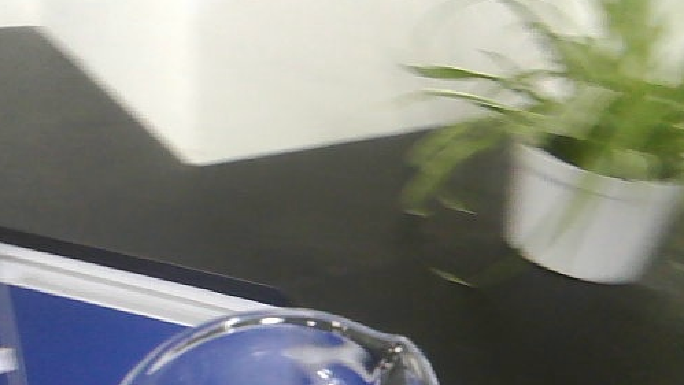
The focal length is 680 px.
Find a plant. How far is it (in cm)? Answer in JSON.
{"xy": [627, 110], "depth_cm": 66.7}
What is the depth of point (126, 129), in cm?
98.4
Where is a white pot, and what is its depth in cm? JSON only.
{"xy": [596, 229], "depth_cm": 68.0}
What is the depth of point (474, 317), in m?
0.650
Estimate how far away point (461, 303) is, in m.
0.664
